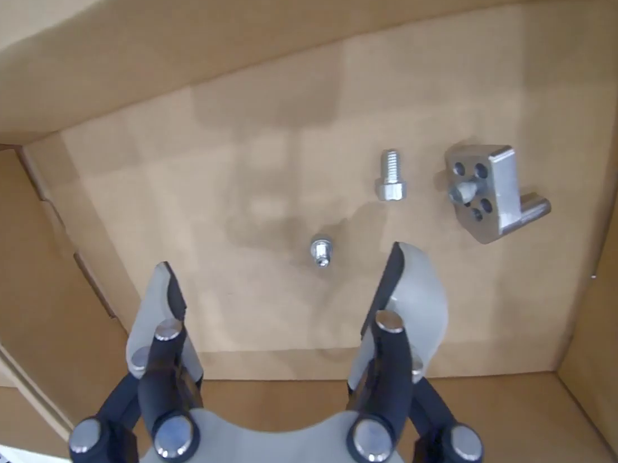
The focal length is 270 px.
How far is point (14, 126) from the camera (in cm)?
11.7
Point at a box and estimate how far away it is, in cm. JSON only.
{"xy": [123, 124], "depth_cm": 13.3}
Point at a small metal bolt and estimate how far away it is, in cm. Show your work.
Location: (389, 188)
Edges: (389, 150), (391, 200)
Size in pixels = sqrt((391 - 389)^2 + (200 - 150)^2) = 50 px
Real size ≈ 2.2 cm
Distance = focal length * real size / size in pixels = 270 * 2.2 / 50 = 11.9 cm
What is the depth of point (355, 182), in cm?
13.0
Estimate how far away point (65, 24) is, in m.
0.064
